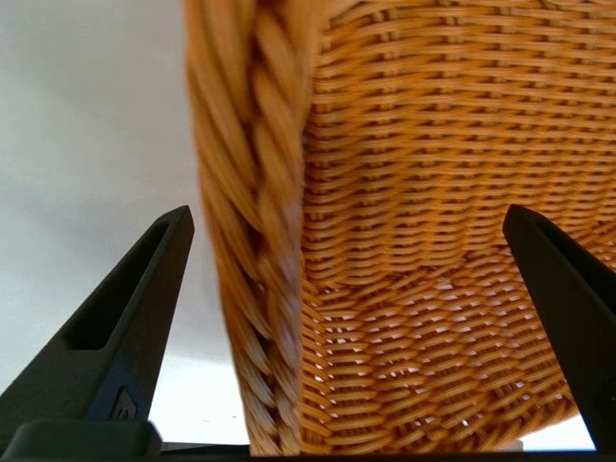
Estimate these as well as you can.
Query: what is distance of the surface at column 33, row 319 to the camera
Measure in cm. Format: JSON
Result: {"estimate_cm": 16}
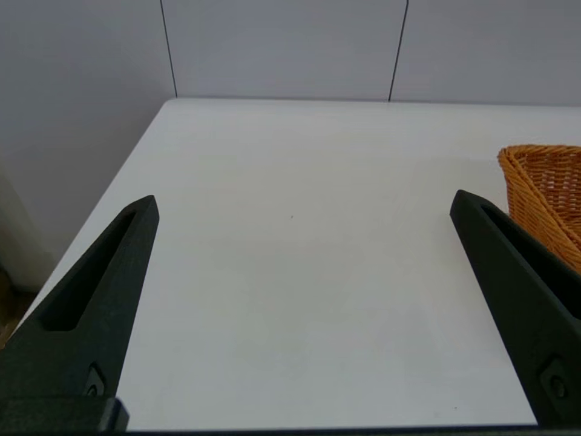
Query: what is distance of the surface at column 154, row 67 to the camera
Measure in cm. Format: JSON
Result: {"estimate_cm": 64}
